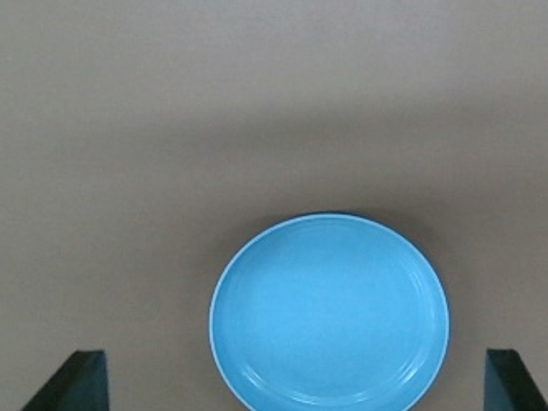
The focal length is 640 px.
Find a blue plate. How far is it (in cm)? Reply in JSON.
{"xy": [327, 317], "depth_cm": 54.6}
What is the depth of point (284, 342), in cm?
54.8
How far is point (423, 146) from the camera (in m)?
0.530
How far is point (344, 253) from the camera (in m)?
0.538
